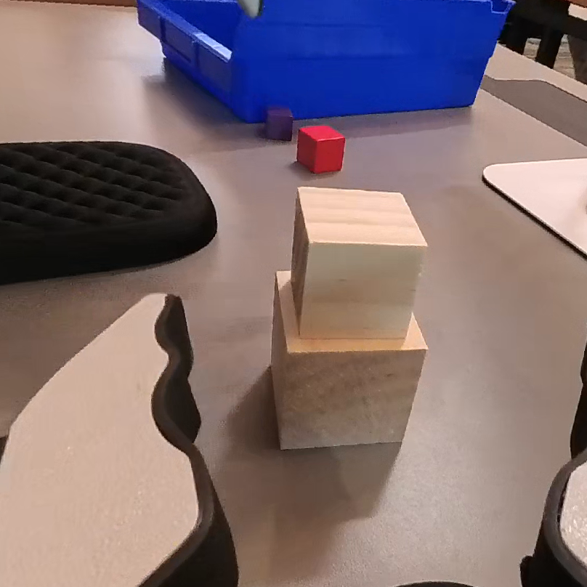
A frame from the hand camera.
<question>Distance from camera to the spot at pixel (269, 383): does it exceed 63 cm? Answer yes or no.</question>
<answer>No</answer>
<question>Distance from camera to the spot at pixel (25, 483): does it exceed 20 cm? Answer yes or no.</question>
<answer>No</answer>
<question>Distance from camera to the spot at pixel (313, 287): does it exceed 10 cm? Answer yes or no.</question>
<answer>Yes</answer>
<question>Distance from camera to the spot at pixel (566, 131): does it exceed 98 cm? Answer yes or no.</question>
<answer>No</answer>
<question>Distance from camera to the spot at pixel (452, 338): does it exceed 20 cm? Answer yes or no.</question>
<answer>Yes</answer>
